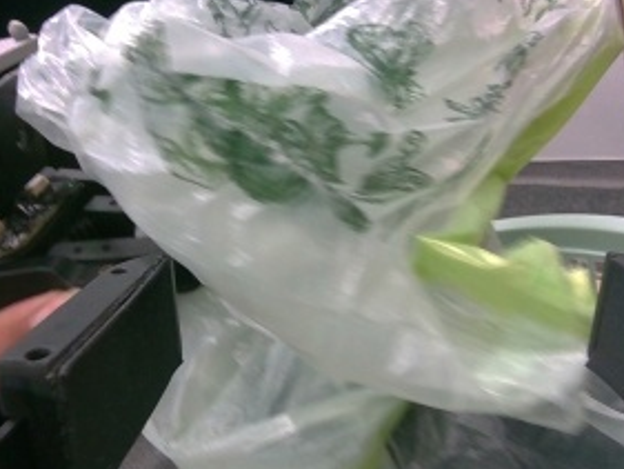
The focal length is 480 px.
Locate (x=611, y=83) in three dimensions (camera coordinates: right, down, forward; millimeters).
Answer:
(890, -448, 1375)

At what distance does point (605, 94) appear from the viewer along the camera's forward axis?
1408 mm

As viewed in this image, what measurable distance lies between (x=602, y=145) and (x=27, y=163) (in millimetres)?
1721

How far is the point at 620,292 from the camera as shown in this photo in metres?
0.086

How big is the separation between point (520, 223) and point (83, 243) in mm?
211

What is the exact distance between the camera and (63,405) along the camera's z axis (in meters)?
0.058

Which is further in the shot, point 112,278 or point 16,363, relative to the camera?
point 112,278

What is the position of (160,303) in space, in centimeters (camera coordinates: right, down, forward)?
(-2.7, 1.2, 8.7)

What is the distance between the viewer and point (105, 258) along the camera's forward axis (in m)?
0.164

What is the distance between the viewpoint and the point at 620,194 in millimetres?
1468

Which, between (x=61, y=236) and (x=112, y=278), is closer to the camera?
(x=112, y=278)

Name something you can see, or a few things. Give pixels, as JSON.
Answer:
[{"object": "bag", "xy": [340, 232]}]

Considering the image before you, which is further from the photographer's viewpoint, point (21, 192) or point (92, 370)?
point (21, 192)

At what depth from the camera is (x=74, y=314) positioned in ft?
0.235

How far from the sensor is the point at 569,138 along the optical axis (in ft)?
5.152

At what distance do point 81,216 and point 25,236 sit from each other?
2.3 centimetres

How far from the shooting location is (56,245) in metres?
0.173
